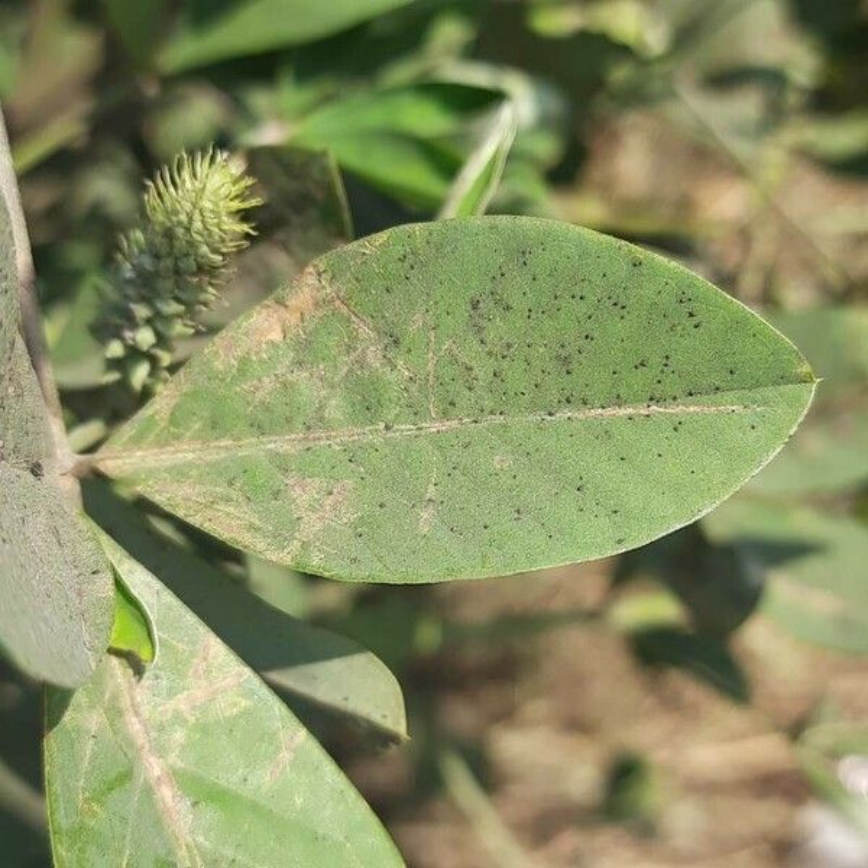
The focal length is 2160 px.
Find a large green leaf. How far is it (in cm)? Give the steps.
Pixel: (467, 408)
Opposite edges: (103, 449), (803, 368)
Apparent size = sqrt((803 - 103)**2 + (449 - 368)**2) = 705 px
Physical size ~ 6.5 cm
Distance = focal length * physical size / apparent size = 2160 * 6.5 / 705 = 19.9 cm
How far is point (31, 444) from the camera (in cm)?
19.5
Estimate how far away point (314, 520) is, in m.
0.201
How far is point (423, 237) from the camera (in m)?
0.199
